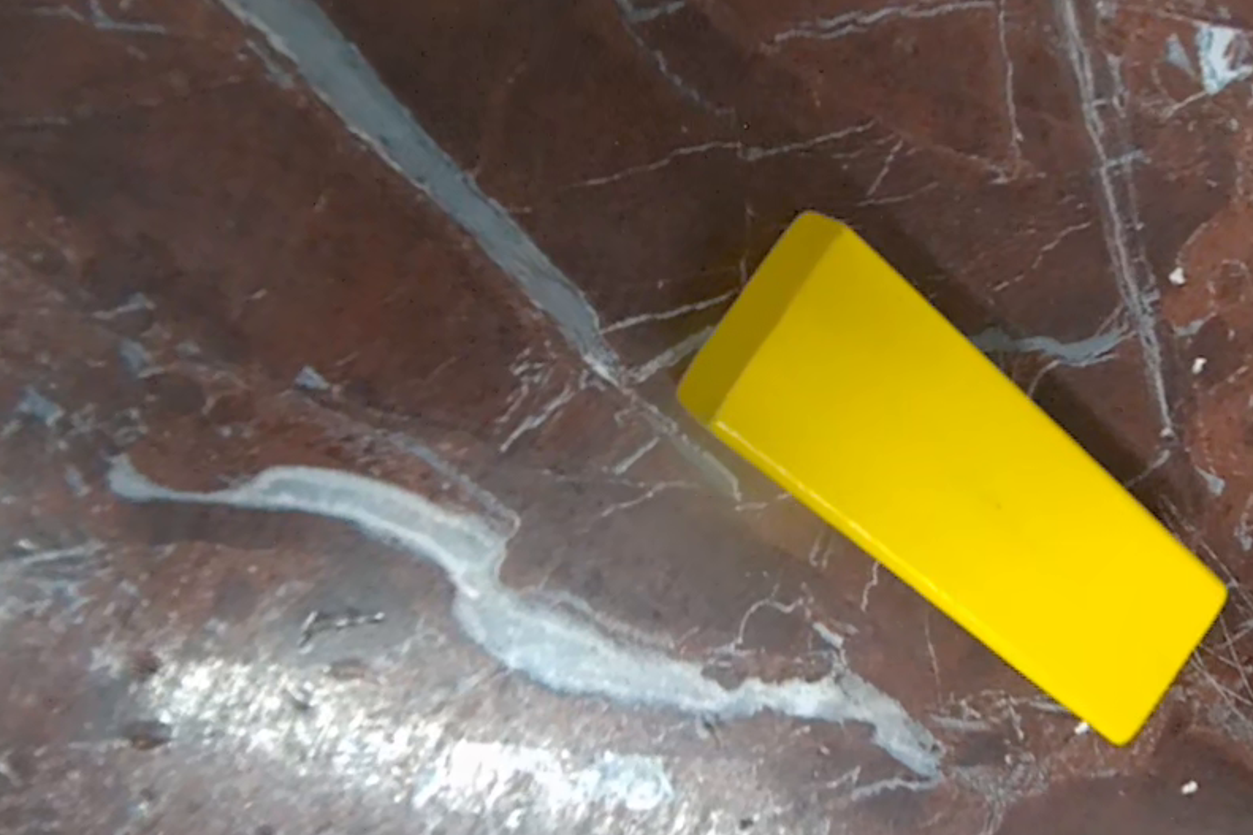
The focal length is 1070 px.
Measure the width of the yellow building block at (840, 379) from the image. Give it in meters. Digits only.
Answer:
0.029
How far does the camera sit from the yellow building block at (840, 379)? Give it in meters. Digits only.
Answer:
0.137
